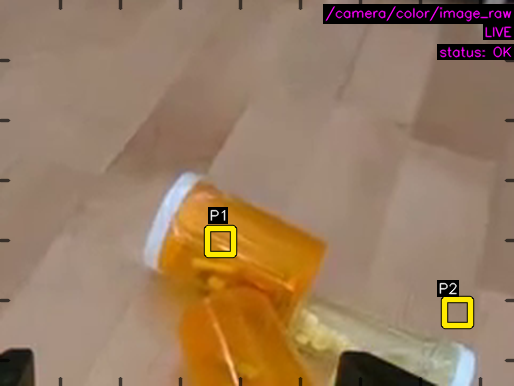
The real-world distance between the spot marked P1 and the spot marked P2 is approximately 11.6 cm.
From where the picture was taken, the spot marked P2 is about 32.8 cm away.
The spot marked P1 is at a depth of 29.0 cm.
